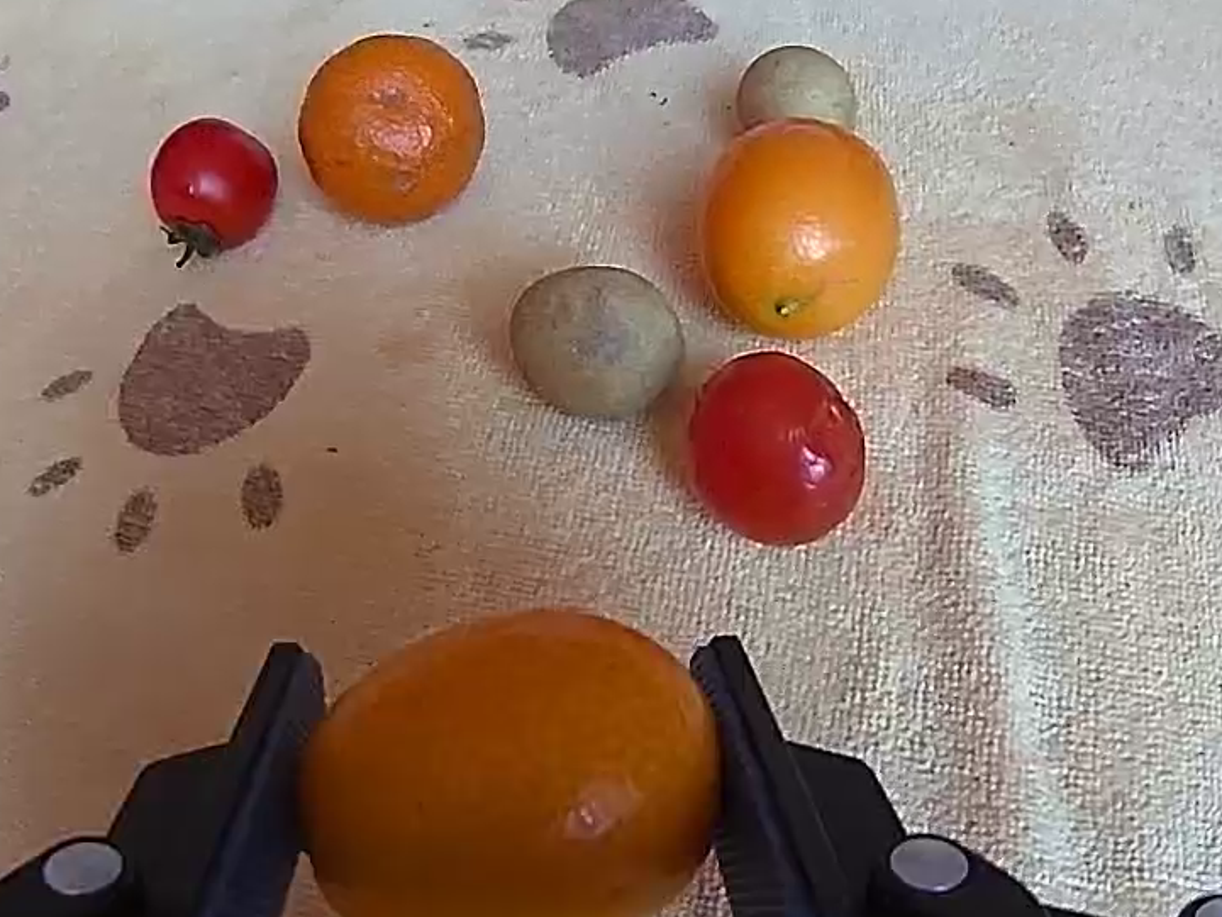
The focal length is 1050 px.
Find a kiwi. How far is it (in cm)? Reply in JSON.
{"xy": [594, 334], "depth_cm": 17.1}
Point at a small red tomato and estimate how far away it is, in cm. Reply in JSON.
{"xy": [772, 426], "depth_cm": 15.2}
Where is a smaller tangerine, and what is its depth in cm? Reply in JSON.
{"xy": [395, 112], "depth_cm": 20.8}
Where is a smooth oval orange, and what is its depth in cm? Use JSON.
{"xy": [509, 794], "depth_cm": 9.1}
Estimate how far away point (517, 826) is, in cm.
9.0
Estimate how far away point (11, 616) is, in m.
0.18
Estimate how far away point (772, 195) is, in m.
0.17
